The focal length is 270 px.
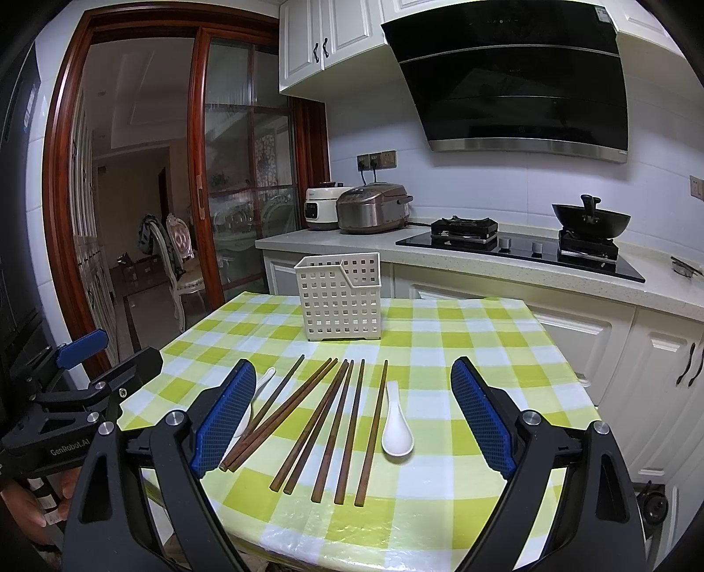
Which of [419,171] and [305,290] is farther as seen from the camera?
[419,171]

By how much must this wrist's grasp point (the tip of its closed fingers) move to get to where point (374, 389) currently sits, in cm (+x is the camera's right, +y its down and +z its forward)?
(2.8, 10.4, 24.1)

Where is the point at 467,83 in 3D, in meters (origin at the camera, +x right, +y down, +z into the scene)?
(0.434, -0.791, 0.741)

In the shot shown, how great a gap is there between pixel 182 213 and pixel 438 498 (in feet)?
17.36

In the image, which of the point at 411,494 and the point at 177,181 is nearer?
the point at 411,494

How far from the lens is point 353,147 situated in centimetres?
144.7

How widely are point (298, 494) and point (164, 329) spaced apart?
9.108 feet

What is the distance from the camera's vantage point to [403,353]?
45.3cm

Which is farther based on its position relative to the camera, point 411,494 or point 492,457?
point 411,494

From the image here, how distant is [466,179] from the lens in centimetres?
111.5

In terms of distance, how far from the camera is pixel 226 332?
1.840 feet

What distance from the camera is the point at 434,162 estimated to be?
1.19 metres

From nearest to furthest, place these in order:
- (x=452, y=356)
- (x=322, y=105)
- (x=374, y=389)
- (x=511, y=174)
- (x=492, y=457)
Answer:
(x=492, y=457) < (x=374, y=389) < (x=452, y=356) < (x=511, y=174) < (x=322, y=105)

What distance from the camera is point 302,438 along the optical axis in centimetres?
28.8

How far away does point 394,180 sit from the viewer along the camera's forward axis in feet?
4.45

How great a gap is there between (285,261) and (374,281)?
77.0 centimetres

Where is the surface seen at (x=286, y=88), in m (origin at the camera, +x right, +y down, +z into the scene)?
(-0.369, -1.109, 1.148)

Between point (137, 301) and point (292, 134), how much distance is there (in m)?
3.53

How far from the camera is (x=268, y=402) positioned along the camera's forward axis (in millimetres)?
347

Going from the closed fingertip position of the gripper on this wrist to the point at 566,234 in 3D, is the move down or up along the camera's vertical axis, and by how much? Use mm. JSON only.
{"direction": "up", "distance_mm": 210}

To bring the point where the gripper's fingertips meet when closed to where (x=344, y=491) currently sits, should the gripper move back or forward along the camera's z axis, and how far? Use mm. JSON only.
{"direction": "forward", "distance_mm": 87}

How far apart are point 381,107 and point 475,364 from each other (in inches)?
55.20

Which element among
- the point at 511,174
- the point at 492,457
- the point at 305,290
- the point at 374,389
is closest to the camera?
the point at 492,457

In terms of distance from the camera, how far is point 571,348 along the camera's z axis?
530 millimetres

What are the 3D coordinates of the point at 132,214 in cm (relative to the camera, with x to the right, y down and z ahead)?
(-427.1, -147.4, 377.3)

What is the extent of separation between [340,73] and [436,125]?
1.834ft

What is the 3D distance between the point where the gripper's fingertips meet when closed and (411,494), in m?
0.19
